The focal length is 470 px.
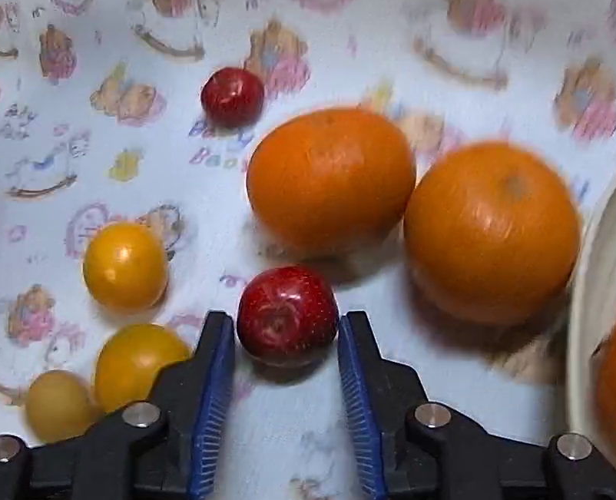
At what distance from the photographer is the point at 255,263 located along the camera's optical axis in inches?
6.04

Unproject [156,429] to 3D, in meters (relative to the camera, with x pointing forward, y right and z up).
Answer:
(0.075, -0.026, -0.032)

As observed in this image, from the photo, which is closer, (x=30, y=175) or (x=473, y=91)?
(x=473, y=91)

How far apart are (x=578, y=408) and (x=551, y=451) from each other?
0.082 ft

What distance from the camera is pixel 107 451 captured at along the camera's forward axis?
0.221 feet

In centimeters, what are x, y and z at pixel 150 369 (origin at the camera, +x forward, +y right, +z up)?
(11.0, -3.8, -3.0)

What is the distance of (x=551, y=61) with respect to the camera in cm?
15.6

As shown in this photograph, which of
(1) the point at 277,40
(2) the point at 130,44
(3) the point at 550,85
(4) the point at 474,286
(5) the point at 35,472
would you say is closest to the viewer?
(5) the point at 35,472

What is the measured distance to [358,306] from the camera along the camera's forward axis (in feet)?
0.460

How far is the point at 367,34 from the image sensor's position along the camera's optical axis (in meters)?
0.174

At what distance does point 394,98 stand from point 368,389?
0.422 feet

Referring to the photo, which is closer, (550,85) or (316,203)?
(316,203)

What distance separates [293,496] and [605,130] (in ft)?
0.565

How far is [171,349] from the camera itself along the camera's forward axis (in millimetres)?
115

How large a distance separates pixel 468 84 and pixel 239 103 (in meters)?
0.093

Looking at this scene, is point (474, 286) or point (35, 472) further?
point (474, 286)

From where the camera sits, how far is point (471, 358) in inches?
4.99

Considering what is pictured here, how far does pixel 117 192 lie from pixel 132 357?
0.298ft

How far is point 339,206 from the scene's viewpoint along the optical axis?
12.5 centimetres

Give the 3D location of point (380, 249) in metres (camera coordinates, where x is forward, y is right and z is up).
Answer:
(0.150, 0.023, 0.000)

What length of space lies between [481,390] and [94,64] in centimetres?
23.1

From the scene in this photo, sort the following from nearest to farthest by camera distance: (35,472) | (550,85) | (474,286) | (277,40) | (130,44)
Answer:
(35,472) < (474,286) < (550,85) < (277,40) < (130,44)

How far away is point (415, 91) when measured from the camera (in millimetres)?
179
